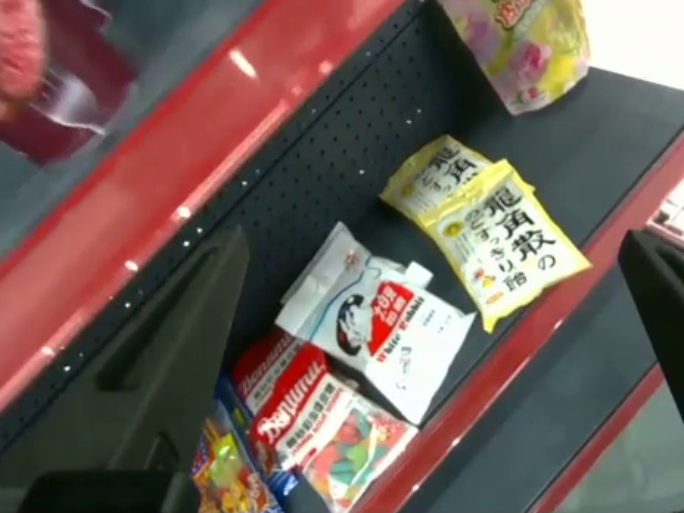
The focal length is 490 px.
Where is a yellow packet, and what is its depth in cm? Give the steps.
Pixel: (510, 252)
Edge pixels: (456, 271), (546, 212)
Apparent size = sqrt((546 - 456)**2 + (271 - 212)**2) = 108 px
Actual size ~ 12.4 cm
Distance from the camera = focal length * actual size / apparent size = 490 * 12.4 / 108 = 56.3 cm
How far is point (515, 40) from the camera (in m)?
0.612
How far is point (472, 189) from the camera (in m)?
0.630
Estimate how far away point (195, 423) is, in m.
0.097
